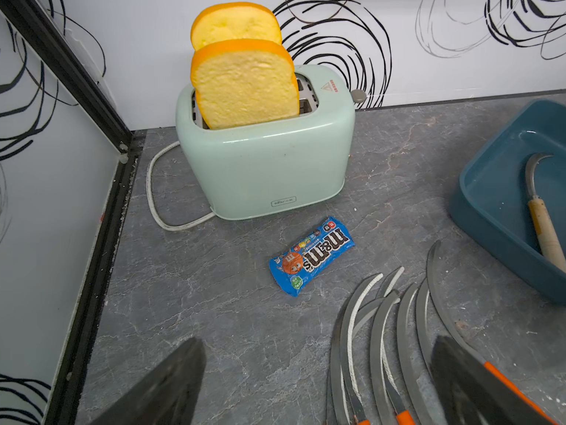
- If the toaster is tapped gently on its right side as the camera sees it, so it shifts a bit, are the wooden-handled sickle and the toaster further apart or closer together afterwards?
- Further apart
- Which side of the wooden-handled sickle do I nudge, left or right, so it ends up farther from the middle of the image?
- Left
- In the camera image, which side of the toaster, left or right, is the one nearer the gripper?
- Right
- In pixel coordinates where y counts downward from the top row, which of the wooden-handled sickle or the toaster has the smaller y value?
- The toaster
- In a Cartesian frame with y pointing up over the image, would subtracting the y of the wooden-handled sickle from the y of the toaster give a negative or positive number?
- Positive
